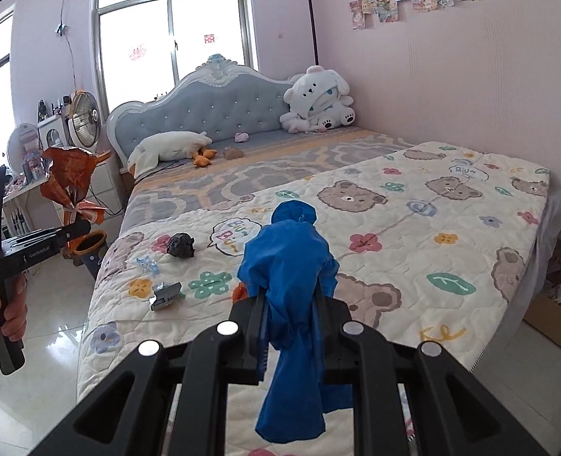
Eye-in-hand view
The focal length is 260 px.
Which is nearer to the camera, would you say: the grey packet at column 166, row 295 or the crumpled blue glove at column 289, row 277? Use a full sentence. Of the grey packet at column 166, row 295 and the crumpled blue glove at column 289, row 277, nearest the camera position is the crumpled blue glove.
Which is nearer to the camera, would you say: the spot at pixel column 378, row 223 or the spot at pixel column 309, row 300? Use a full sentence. Of the spot at pixel column 378, row 223 and the spot at pixel column 309, row 300, nearest the camera position is the spot at pixel column 309, row 300.
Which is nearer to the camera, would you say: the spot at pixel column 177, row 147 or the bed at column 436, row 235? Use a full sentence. Of the spot at pixel column 177, row 147 and the bed at column 436, row 235, nearest the camera position is the bed at column 436, row 235.
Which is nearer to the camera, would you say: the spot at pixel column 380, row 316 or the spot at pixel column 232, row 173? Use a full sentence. Of the spot at pixel column 380, row 316 and the spot at pixel column 232, row 173, nearest the camera position is the spot at pixel column 380, row 316.
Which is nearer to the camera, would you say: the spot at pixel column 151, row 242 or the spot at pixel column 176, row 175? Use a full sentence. Of the spot at pixel column 151, row 242 and the spot at pixel column 176, row 175, nearest the camera position is the spot at pixel column 151, row 242.
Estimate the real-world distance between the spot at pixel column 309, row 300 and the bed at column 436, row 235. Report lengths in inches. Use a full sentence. The segment joining the spot at pixel column 309, row 300 and the bed at column 436, row 235 has a length of 24.0 in.
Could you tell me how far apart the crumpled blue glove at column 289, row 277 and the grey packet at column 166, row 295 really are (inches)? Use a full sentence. Going straight from the crumpled blue glove at column 289, row 277 to the grey packet at column 166, row 295 covers 16.8 in.
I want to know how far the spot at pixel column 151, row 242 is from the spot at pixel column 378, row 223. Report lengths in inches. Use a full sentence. The 3D distance between the spot at pixel column 151, row 242 and the spot at pixel column 378, row 223 comes to 25.0 in.
